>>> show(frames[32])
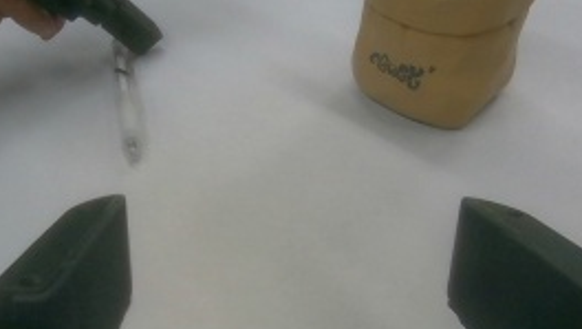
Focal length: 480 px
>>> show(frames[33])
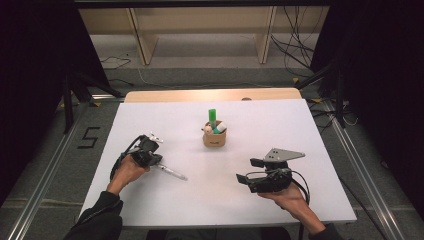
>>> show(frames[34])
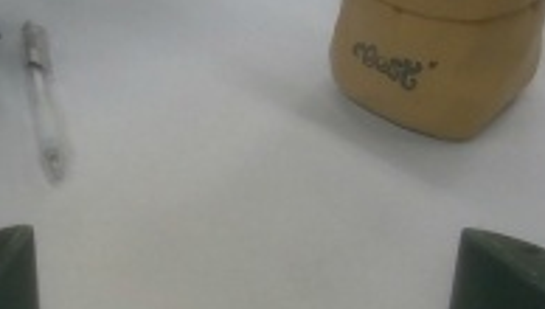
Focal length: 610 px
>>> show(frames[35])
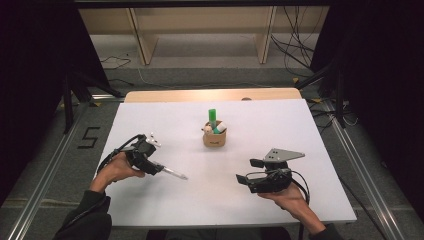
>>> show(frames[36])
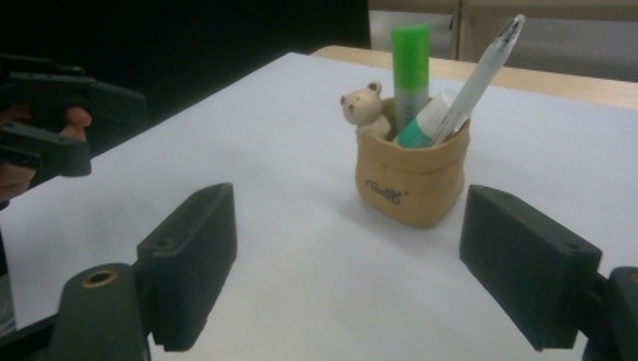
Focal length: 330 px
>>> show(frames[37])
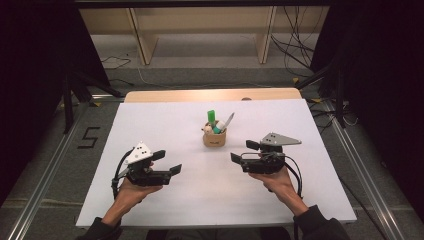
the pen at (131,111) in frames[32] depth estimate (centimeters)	30.6
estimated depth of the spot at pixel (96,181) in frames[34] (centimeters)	27.3
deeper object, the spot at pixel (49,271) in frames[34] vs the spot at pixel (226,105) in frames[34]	spot at pixel (226,105) in frames[34]
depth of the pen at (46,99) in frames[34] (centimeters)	31.8
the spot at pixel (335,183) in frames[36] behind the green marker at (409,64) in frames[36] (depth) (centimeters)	9.1
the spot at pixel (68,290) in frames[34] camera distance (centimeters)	22.9
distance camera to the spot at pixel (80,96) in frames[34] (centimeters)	32.1
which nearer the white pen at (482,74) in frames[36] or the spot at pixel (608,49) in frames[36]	white pen at (482,74) in frames[36]
